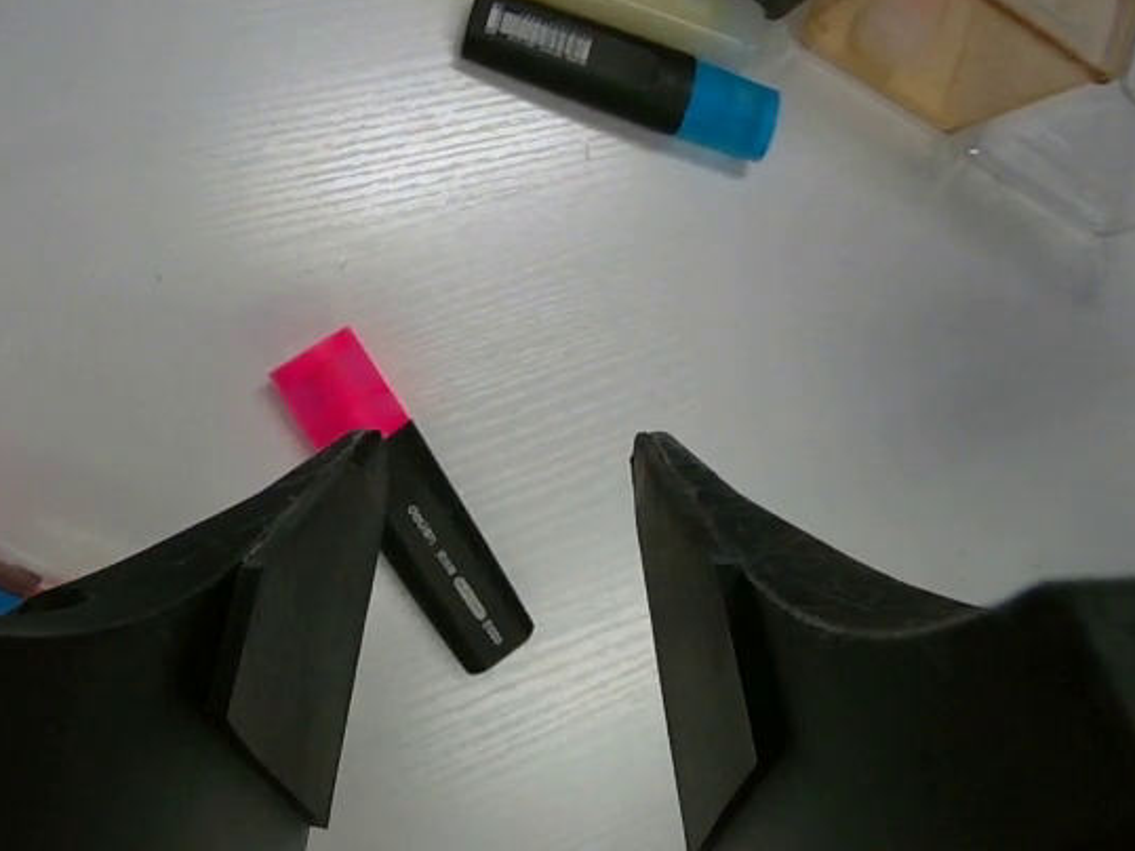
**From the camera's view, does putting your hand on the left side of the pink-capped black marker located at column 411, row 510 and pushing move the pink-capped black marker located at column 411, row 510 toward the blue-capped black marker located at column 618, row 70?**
yes

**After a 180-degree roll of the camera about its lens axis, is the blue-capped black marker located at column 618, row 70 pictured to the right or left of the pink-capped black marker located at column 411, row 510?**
left

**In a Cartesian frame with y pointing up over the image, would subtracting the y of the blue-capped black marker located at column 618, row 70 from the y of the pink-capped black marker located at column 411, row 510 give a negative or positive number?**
negative

